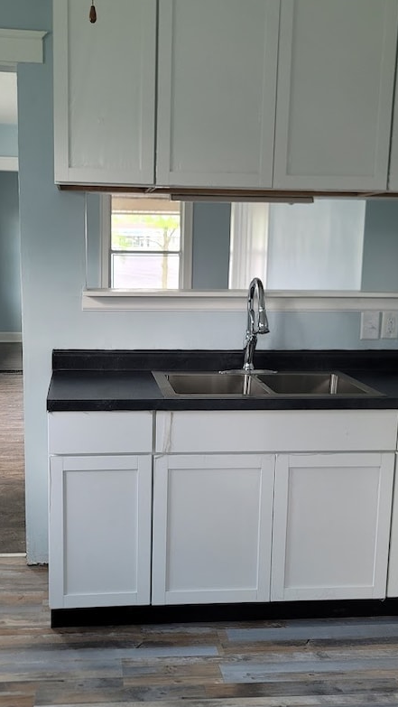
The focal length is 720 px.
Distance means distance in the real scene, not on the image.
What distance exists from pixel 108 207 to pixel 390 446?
145 inches

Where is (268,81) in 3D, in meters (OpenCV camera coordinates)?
(0.25, -0.98, 2.62)

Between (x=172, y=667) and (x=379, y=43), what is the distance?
7.58ft

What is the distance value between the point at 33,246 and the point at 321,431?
1332mm

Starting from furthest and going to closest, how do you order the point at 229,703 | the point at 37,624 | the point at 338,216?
the point at 338,216 → the point at 37,624 → the point at 229,703

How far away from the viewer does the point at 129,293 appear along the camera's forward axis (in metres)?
2.90

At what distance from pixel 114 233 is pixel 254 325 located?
3.66 meters

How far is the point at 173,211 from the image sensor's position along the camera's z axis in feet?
20.8

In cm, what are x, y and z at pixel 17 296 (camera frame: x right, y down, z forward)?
(-237, -74, 931)

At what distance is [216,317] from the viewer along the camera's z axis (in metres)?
3.01

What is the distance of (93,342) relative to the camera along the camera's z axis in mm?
2940

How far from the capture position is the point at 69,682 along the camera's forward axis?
7.33 feet

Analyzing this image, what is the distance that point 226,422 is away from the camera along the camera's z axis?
2500 mm

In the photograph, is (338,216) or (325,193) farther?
(338,216)

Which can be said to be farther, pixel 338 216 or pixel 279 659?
pixel 338 216

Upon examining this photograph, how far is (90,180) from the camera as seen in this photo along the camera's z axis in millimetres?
2585

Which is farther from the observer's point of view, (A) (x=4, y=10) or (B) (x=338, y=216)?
(B) (x=338, y=216)

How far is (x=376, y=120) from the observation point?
271 cm

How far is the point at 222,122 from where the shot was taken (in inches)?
103

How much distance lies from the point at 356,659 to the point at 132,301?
156 centimetres

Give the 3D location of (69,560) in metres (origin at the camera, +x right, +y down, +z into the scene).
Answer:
(-0.46, 0.73, 2.49)

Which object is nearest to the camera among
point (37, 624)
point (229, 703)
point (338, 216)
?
point (229, 703)

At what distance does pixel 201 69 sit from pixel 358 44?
587 mm
